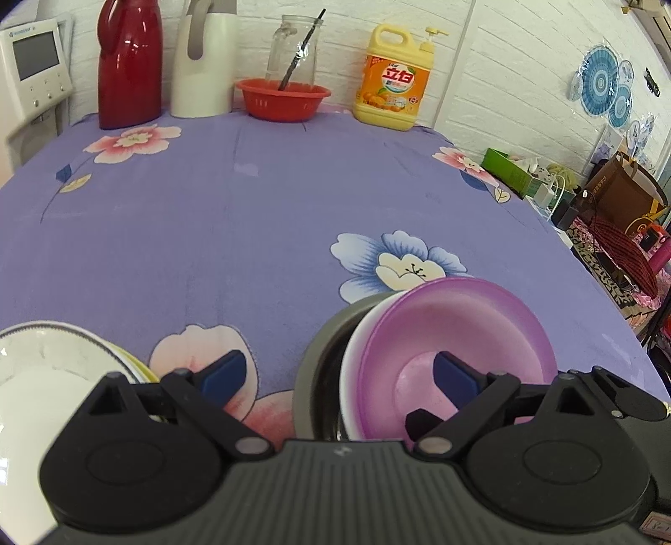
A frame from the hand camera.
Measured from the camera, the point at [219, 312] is 187mm away.
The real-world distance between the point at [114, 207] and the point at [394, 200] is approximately 303mm.
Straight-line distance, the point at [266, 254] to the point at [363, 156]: 273mm.
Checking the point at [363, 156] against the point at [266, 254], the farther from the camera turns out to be the point at [363, 156].
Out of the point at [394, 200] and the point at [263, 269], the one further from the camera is the point at [394, 200].
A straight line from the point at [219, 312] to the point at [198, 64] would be 466mm long.
